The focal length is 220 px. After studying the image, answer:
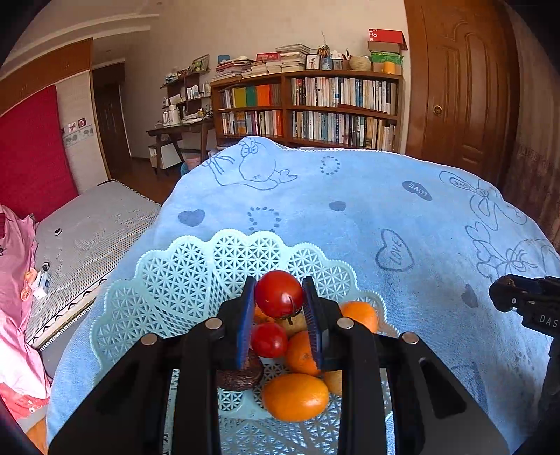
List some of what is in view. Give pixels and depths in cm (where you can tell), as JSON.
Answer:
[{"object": "brown door", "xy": [459, 88]}, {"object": "wooden bookshelf", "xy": [308, 109], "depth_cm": 133.4}, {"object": "red tomato", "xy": [278, 293], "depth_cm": 10.6}, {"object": "pale blue lattice basket", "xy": [182, 277], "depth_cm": 17.9}, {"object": "grey mattress", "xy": [88, 224]}, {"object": "dark brown fruit", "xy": [240, 376], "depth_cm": 11.8}]

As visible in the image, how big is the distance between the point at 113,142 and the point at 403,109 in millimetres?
5619

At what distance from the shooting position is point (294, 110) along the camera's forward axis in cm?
141.5

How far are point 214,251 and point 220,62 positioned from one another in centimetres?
209.3

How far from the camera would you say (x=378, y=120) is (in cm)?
111.4

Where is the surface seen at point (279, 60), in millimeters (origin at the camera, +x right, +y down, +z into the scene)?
(9, -1197, 1187)

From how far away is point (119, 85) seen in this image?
3260 mm

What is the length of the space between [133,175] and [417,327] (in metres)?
3.95

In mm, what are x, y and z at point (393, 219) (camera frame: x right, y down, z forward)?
(181, -16, 305)

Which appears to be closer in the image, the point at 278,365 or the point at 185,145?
the point at 278,365

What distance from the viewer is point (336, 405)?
10.9 centimetres

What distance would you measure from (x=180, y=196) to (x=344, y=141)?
133.1cm

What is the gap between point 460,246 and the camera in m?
0.25

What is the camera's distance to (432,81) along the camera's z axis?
2.836ft

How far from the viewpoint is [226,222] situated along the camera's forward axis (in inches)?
10.72

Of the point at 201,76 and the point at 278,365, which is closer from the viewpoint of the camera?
the point at 278,365

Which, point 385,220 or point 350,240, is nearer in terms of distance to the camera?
point 350,240

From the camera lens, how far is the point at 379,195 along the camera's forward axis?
36.7 cm
